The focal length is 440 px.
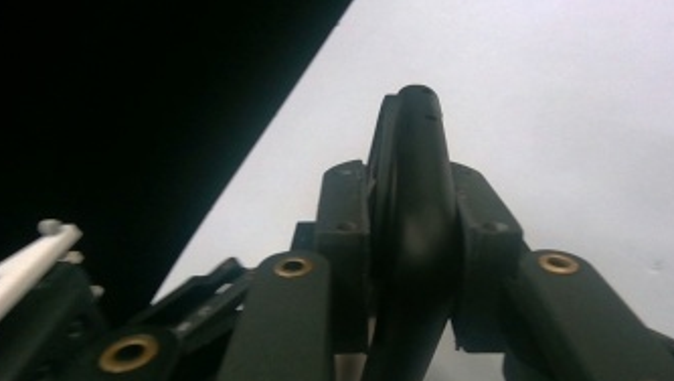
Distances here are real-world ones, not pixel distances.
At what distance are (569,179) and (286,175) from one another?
0.863ft

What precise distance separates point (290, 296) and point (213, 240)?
16.39 inches

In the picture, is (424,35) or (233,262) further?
(424,35)

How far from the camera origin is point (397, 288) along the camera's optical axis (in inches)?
3.15

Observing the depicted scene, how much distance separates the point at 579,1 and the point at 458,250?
0.903ft

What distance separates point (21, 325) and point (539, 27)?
320mm

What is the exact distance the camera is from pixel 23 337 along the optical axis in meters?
0.15

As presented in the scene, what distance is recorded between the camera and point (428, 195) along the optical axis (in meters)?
0.09

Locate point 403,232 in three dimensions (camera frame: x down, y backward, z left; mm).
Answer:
(8, -82, -13)

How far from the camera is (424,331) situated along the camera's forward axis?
0.274ft

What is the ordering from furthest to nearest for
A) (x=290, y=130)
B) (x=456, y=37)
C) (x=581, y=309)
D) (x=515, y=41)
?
(x=290, y=130)
(x=456, y=37)
(x=515, y=41)
(x=581, y=309)

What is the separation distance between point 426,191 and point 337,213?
0.060 ft

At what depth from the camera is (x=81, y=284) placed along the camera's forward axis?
0.563 feet

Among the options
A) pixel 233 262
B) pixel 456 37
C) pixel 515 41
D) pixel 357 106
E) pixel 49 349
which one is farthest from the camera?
pixel 357 106

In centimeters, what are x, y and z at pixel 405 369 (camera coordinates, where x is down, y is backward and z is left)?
(3.8, -9.1, -1.5)

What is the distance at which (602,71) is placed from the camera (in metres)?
0.24

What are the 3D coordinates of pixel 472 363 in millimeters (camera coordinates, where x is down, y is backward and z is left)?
(87, -213, -68)

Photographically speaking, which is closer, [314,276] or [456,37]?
[314,276]

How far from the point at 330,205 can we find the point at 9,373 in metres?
0.12

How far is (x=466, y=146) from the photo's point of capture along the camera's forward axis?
0.28 meters

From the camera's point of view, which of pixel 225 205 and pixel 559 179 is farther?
pixel 225 205

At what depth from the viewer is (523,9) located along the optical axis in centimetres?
31.2

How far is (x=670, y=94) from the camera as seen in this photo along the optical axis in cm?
20.9
